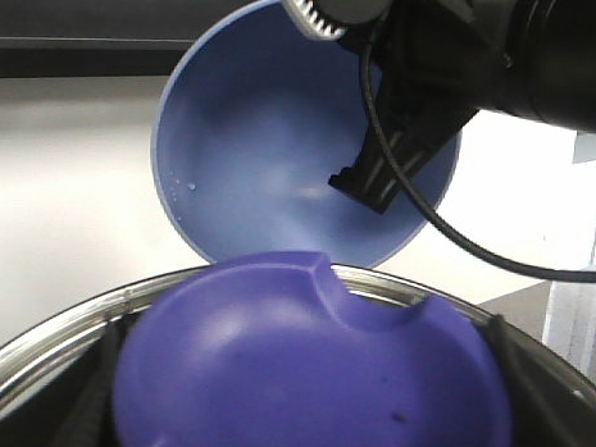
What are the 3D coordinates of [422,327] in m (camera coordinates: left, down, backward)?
(-0.019, 0.016, -0.098)

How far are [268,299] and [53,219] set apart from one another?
1.283 ft

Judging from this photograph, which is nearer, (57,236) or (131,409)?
(131,409)

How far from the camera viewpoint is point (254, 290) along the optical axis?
0.102 m

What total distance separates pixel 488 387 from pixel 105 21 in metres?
0.352

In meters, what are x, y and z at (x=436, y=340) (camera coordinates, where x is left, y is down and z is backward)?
(-0.021, 0.018, -0.096)

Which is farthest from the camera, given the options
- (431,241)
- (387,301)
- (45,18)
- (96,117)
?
(431,241)

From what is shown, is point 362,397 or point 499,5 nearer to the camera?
point 362,397

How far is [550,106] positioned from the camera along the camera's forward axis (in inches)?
7.68

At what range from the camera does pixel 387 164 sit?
0.732 feet

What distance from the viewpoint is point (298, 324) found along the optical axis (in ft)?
0.327

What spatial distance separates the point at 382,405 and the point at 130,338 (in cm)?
3.8

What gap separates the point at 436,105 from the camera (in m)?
0.231

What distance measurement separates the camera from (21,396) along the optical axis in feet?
0.455

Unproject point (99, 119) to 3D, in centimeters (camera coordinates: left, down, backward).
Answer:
(14.1, -7.4, -44.9)

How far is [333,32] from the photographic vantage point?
0.586ft

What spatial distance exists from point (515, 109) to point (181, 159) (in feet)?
0.509

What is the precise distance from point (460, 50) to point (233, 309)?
14.1cm

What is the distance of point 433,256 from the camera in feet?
2.283

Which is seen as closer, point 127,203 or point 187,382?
point 187,382

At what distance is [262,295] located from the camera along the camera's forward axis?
102mm

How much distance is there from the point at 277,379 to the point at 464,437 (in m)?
0.027

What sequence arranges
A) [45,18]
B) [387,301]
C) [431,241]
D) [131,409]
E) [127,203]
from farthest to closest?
[431,241], [127,203], [45,18], [387,301], [131,409]
